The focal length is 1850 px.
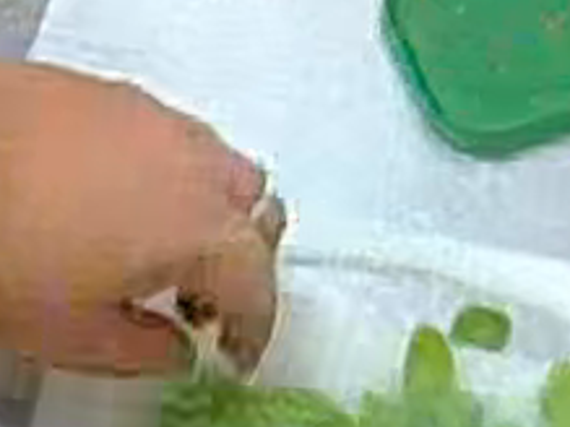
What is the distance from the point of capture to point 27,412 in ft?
2.059

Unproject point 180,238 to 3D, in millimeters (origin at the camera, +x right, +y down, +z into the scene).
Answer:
(-31, 7, 559)

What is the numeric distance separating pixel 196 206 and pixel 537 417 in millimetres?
154

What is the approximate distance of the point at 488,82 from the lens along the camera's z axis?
694mm

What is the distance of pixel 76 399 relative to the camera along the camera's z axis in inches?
24.82

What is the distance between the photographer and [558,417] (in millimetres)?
634

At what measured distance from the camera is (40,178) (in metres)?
0.541

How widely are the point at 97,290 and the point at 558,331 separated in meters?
0.187

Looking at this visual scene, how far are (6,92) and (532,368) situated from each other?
8.58 inches

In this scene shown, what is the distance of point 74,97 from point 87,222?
37 mm

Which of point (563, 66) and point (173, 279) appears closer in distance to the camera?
point (173, 279)

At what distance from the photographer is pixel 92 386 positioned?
0.630 metres

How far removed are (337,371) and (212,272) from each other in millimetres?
91

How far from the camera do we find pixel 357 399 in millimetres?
635

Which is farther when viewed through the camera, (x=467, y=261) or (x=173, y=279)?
(x=467, y=261)

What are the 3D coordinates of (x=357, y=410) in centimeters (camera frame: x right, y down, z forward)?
(2.5, 6.7, 63.4)

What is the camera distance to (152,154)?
0.556 meters

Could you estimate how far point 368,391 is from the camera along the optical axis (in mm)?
637

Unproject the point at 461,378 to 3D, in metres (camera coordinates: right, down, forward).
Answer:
(0.061, 0.057, 0.644)

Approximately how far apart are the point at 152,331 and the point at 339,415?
86 mm

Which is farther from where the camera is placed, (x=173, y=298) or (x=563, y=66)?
(x=563, y=66)
